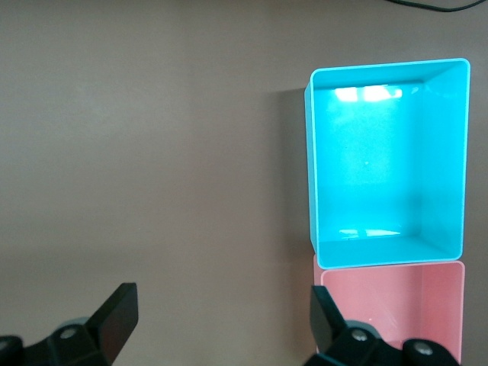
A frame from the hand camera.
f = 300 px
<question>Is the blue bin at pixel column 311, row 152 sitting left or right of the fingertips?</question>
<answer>right</answer>
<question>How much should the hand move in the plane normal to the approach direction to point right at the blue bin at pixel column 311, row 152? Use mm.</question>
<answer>It's 127 millimetres right and 73 millimetres up in the gripper's frame.</answer>
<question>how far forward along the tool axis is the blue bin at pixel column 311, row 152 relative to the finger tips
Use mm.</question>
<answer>Around 353 millimetres forward.</answer>
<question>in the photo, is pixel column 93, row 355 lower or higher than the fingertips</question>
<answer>In the photo, pixel column 93, row 355 appears lower than the fingertips.</answer>
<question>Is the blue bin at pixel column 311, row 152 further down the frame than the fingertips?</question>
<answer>No.</answer>
